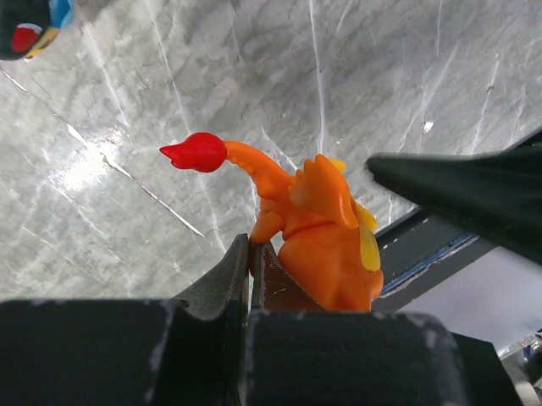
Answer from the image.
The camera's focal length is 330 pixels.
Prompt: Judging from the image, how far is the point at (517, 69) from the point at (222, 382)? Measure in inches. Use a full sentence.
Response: The distance separating the point at (517, 69) and the point at (222, 382) is roughly 10.7 inches.

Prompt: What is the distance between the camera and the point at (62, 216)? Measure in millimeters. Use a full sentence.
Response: The point at (62, 216) has a depth from the camera of 191 millimeters.

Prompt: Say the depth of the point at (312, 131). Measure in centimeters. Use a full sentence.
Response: From the lens, the point at (312, 131) is about 20.7 centimeters away.

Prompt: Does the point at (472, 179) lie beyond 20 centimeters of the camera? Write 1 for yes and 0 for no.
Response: 0

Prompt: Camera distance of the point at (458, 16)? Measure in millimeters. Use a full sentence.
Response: In this image, the depth of the point at (458, 16) is roughly 189 millimeters.

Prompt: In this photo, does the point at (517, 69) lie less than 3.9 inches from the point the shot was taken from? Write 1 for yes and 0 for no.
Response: 0

